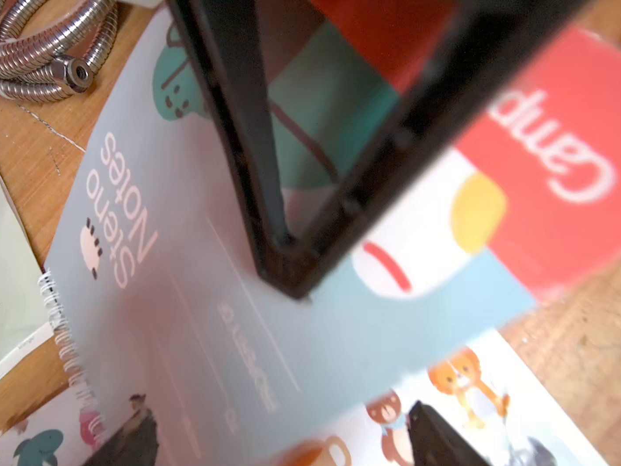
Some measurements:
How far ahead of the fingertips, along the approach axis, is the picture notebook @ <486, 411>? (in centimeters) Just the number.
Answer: 3.3
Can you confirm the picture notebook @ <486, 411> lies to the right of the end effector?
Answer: Yes
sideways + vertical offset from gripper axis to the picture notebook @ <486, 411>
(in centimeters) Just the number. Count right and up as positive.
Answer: 10.4, -3.9
